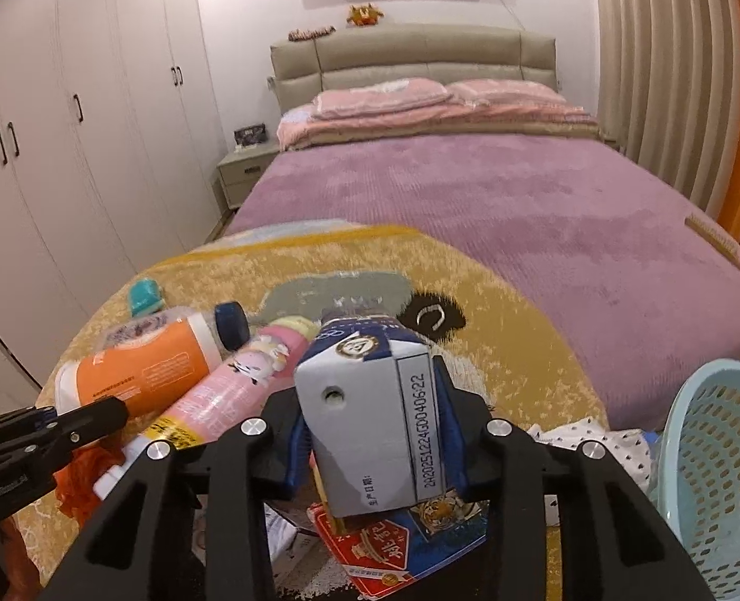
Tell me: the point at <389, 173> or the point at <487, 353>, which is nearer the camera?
The point at <487, 353>.
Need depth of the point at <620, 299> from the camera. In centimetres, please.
Roughly 48.2 cm.
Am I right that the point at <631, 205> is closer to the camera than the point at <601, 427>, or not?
No.
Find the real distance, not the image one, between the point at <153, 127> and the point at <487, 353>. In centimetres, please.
Roughly 177.5 cm.
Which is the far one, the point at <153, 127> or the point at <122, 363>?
The point at <153, 127>.
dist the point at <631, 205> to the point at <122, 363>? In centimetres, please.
Roughly 117.5 cm.
